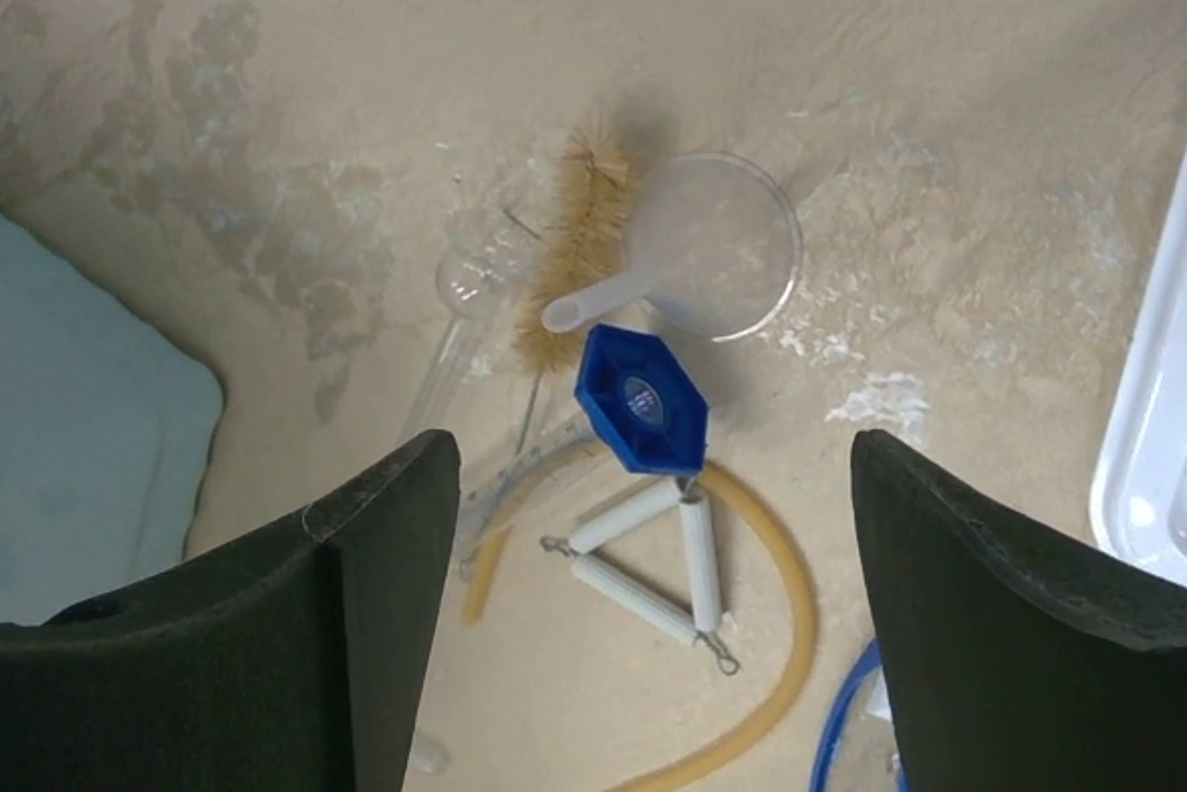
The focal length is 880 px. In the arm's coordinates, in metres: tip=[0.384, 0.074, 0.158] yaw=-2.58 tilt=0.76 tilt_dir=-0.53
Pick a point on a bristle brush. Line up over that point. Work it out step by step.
Bristle brush: pixel (575, 254)
Where the gripper would land: (840, 307)
Error right in the picture ≈ -0.085 m
Error up in the picture ≈ 0.016 m
Picture right, in the arm's axes = (cos(yaw), sin(yaw)) = (cos(-2.58), sin(-2.58)) = (-0.846, -0.533)
Picture up, in the arm's axes = (-sin(yaw), cos(yaw)) = (0.533, -0.846)
Move = error right × picture right + error up × picture up = -0.085 × (-0.846, -0.533) + 0.016 × (0.533, -0.846) = (0.080, 0.032) m
Target = tip + move = (0.384, 0.074) + (0.080, 0.032) = (0.464, 0.106) m
Length of the move = √(0.080² + 0.032²) = 0.086 m
Lined up before the move (within 0.02 m)? 0.086 ≥ 0.02, so no
